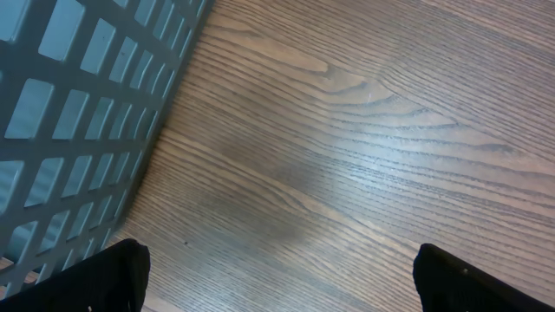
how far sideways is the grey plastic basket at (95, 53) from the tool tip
The left/right displacement of the grey plastic basket relative to the tool tip is 8.9 cm left.

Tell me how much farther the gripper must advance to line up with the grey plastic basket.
The gripper's remaining advance to be level with the grey plastic basket is 7.5 cm.

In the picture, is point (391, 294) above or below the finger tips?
In the picture, point (391, 294) is below the finger tips.

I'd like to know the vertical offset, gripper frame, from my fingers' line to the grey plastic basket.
Looking through the wrist camera, the vertical separation between the gripper's forward line and the grey plastic basket is 5.8 cm up.

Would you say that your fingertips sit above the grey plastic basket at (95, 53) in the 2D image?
No.

